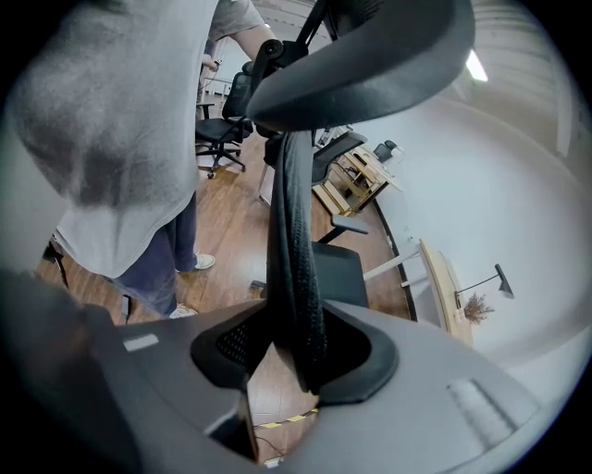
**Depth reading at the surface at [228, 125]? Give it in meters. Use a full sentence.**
The camera's distance to the surface at [228, 125] comes out to 1.090 metres.

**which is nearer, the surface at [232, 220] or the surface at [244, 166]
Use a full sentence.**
When the surface at [232, 220] and the surface at [244, 166] are compared by distance to the camera, the closer is the surface at [232, 220].

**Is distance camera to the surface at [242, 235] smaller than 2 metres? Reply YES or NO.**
YES

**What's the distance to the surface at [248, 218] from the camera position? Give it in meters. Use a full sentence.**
From where the picture was taken, the surface at [248, 218] is about 1.192 metres away.

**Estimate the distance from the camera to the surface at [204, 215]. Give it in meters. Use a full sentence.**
Seen from the camera, the surface at [204, 215] lies at a depth of 1.036 metres.

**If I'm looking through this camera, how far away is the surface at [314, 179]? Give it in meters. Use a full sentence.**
The surface at [314, 179] lies at roughly 1.134 metres from the camera.

